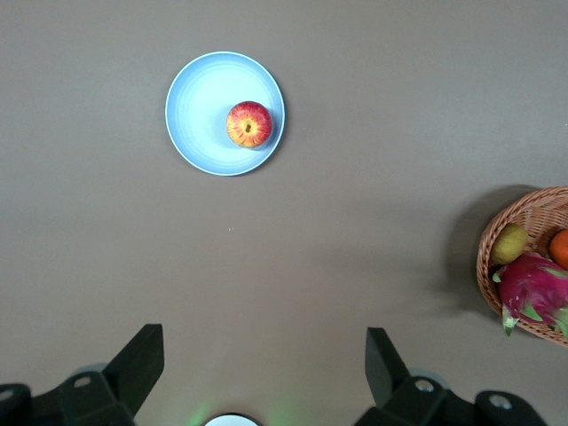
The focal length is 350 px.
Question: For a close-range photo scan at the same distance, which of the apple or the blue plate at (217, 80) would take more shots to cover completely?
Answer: the blue plate

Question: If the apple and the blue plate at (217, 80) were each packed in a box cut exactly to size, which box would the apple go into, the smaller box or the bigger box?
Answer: the smaller box

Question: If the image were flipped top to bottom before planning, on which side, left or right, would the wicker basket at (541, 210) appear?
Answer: right

